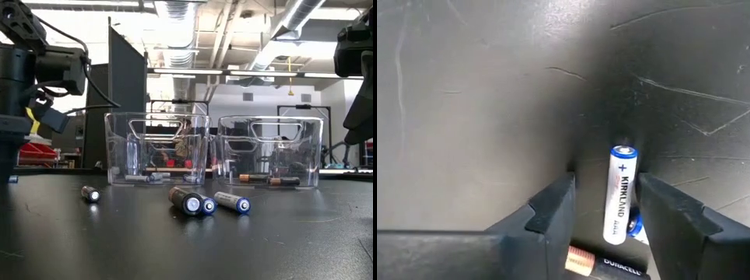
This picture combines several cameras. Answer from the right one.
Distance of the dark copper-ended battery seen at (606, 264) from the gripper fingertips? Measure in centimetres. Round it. 4 centimetres
